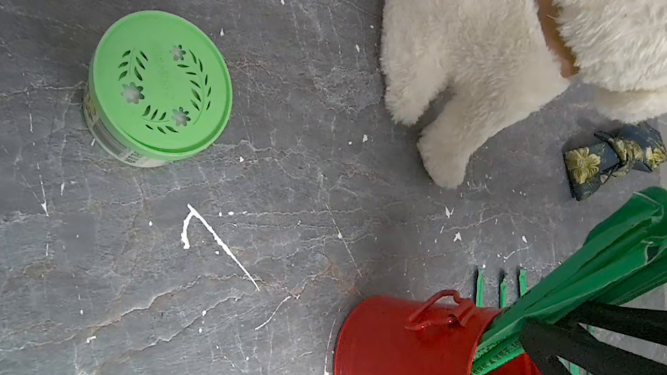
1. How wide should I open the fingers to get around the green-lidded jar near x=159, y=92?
Probably around 6.8cm.
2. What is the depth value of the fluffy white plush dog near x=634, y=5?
It's about 26.4cm away.
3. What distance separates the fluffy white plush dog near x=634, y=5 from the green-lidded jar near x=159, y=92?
~27.2cm
